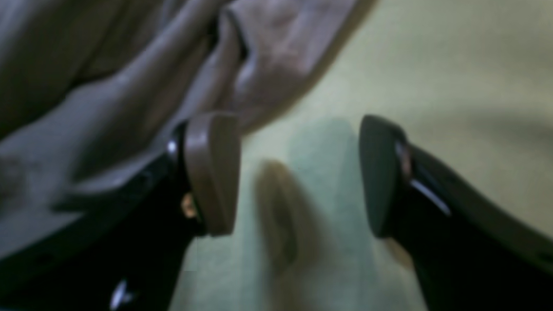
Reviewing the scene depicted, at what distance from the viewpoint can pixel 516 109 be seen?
103 mm

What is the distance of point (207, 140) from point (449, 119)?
9.4 cm

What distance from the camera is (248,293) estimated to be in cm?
12.8

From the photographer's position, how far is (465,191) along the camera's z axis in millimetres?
67

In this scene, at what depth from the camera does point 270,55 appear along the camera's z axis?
13.3 cm

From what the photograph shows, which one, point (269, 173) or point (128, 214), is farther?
point (269, 173)

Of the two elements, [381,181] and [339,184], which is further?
[339,184]

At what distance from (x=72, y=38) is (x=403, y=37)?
0.168m

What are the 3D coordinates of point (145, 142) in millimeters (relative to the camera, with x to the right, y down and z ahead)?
(-59, -6, 138)

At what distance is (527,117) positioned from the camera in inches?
4.00

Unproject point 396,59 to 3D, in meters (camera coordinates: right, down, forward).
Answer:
(0.051, -0.040, 0.119)

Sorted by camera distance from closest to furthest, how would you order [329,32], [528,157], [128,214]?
[128,214]
[528,157]
[329,32]

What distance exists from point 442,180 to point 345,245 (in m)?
0.059

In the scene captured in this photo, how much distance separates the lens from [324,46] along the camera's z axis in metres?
0.128

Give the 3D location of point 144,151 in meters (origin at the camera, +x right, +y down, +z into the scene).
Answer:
(-0.060, -0.002, 0.137)

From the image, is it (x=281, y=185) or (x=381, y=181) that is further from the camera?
(x=281, y=185)

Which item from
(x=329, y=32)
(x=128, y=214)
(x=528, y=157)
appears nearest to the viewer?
(x=128, y=214)

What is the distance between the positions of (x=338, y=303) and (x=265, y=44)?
0.118m

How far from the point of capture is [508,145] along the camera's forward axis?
0.339 feet

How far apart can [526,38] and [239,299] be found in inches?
6.19

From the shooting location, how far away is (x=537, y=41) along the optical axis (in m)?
0.100

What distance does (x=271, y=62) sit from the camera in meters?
0.132

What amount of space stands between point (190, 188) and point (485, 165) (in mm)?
107
